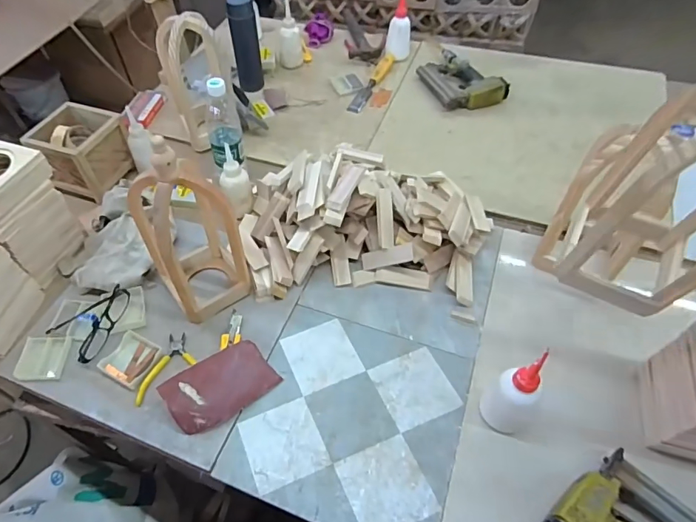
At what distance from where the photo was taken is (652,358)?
2.188ft

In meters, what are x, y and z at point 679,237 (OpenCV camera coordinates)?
(0.402, -0.027, 0.589)

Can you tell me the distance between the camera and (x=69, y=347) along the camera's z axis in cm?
66.7

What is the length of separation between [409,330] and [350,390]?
0.15 metres

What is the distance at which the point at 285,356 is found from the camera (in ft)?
2.29

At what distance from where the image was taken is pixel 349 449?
611 mm

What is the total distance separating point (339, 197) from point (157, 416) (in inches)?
17.31

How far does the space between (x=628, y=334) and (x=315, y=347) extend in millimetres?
470

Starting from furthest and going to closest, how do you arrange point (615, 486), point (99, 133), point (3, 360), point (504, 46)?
point (504, 46) → point (99, 133) → point (3, 360) → point (615, 486)

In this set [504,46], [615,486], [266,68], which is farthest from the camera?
[504,46]

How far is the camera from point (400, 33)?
3.963 feet

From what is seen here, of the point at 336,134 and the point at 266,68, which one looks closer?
the point at 336,134

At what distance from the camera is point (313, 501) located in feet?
1.85

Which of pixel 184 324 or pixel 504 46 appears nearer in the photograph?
pixel 184 324

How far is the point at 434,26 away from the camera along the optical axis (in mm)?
1972

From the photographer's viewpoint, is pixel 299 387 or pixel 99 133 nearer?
pixel 299 387

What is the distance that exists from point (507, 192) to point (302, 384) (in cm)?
58.7

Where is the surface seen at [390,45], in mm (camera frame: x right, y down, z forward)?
(107, -571, 1229)

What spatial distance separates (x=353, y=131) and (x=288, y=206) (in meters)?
0.37

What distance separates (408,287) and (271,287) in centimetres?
24.0

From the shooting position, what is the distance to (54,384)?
625 millimetres

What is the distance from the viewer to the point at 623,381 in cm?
69.9

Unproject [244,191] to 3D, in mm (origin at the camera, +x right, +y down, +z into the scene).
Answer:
(-204, -134, 855)
